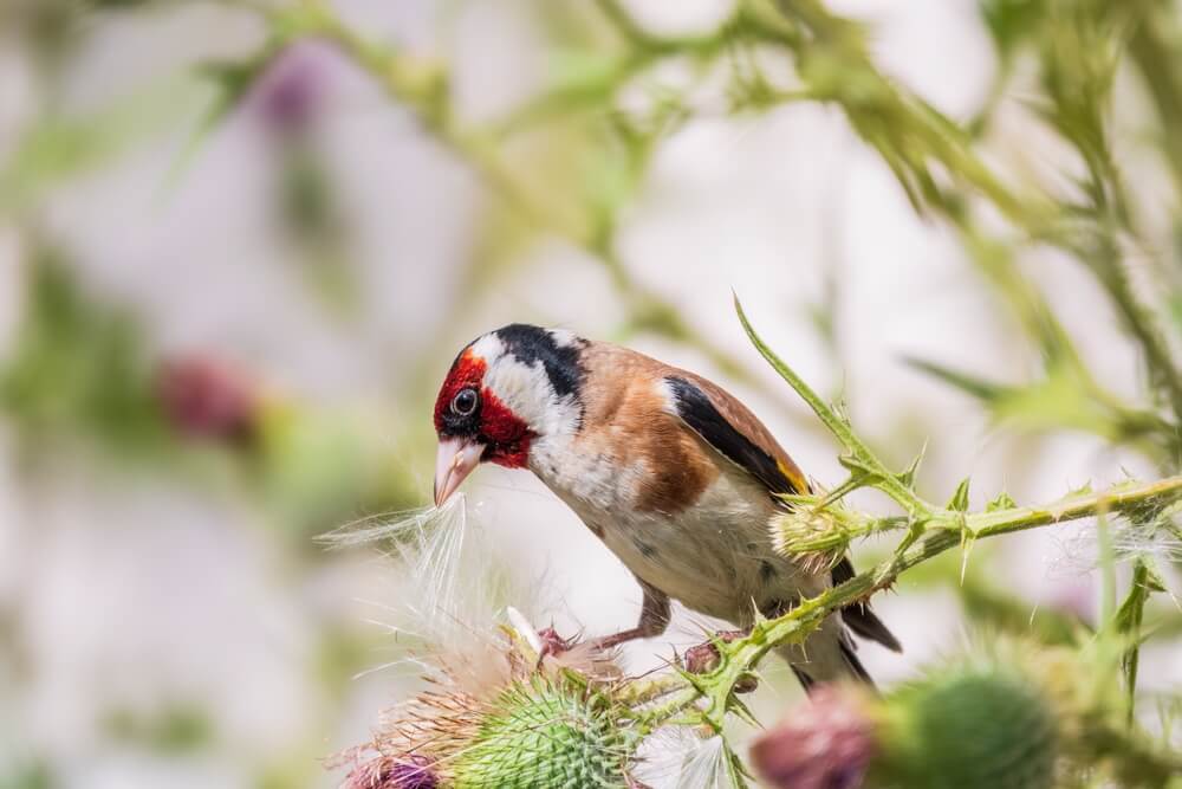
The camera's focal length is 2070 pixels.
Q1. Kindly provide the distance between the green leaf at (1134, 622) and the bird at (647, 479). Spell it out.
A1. Twelve centimetres

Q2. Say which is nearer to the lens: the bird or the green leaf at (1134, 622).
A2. The green leaf

